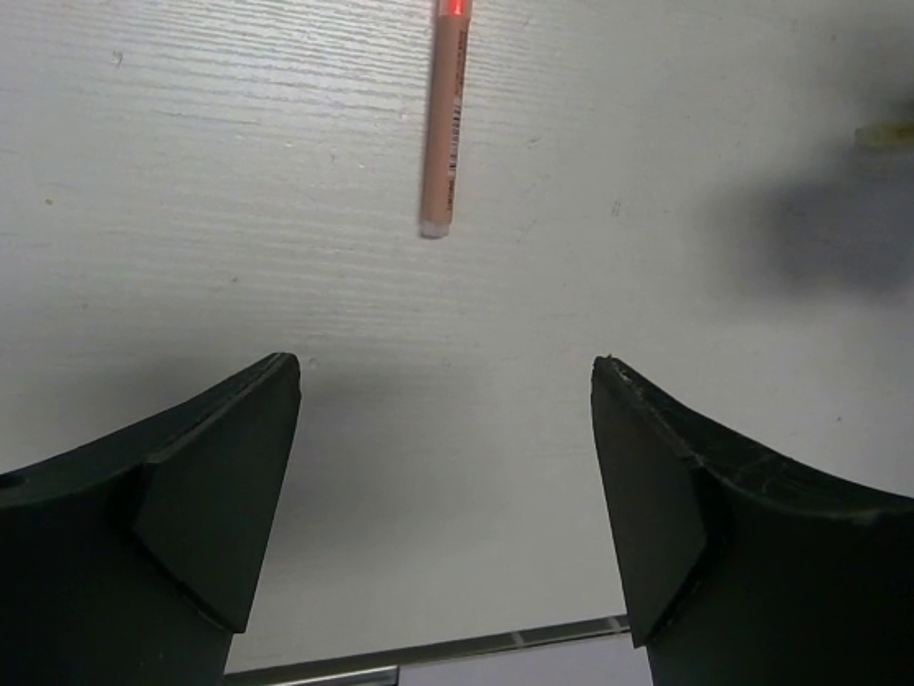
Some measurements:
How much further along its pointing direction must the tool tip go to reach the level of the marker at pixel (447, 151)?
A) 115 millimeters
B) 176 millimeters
A
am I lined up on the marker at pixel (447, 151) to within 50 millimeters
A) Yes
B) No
A
